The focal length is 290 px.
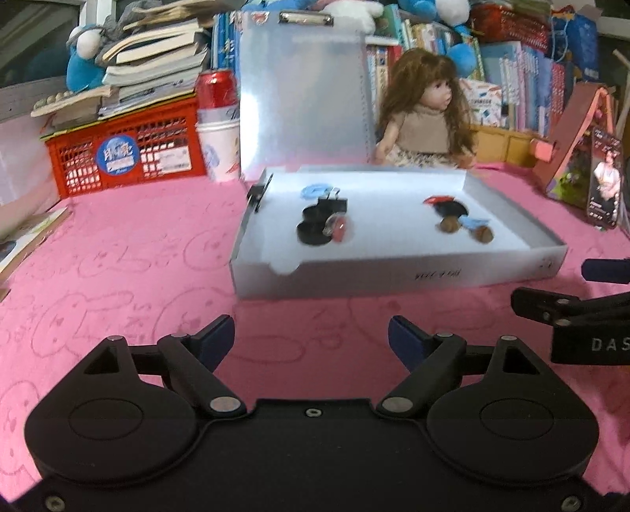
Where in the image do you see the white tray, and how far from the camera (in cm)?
[393,275], 20.0 cm

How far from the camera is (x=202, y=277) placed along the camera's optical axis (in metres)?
0.231

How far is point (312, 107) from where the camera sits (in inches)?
17.51

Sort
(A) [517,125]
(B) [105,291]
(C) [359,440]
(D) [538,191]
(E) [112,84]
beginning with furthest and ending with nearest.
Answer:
(A) [517,125]
(D) [538,191]
(E) [112,84]
(B) [105,291]
(C) [359,440]

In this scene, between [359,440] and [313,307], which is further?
[313,307]

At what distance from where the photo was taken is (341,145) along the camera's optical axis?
0.457m

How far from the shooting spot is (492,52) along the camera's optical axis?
48.2 cm

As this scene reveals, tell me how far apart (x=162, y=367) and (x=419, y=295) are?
0.180m

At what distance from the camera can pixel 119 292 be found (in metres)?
0.212

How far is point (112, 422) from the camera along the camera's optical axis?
0.044m

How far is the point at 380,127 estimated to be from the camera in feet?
1.565

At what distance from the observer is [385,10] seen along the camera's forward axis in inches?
17.05

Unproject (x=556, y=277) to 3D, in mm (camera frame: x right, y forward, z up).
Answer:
(243, 217, -29)

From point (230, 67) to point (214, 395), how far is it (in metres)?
0.507

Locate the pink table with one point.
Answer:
(118, 243)

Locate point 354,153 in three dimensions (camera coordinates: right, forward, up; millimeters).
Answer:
(67, 460, 153)

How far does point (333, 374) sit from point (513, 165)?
2.087ft

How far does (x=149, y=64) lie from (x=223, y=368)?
0.496 metres

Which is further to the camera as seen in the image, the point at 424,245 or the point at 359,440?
the point at 424,245
